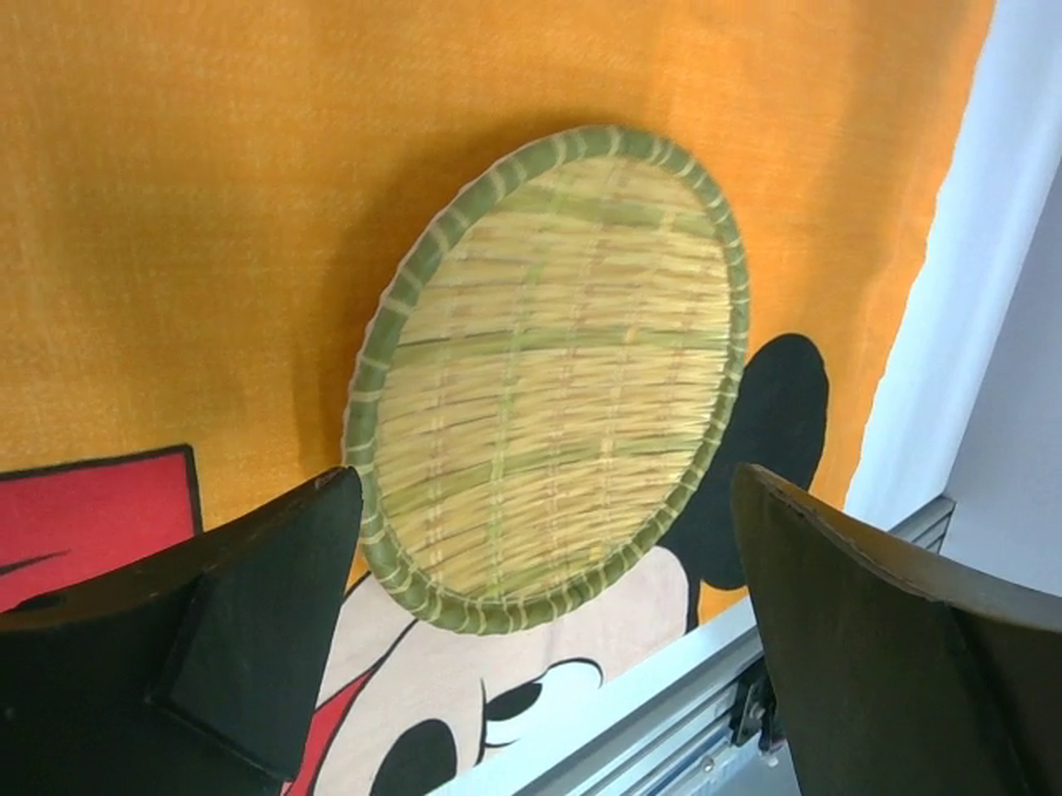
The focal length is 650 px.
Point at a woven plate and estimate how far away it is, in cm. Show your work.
Location: (543, 388)
Edge pixels: (452, 629), (639, 131)
Span in the image = √((639 - 452)² + (629 - 131)²) = 532 px
Physical span ≈ 17.1 cm
Distance from the camera = focal length × physical span / span in the image = 650 × 17.1 / 532 = 20.9 cm
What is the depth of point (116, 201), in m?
0.133
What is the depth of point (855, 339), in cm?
38.9
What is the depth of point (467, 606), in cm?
22.3
